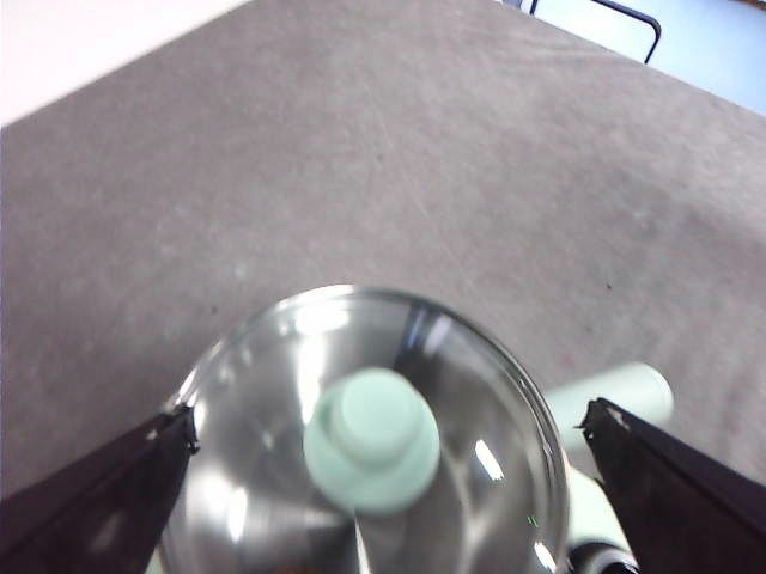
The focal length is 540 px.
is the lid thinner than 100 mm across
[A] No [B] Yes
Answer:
[B]
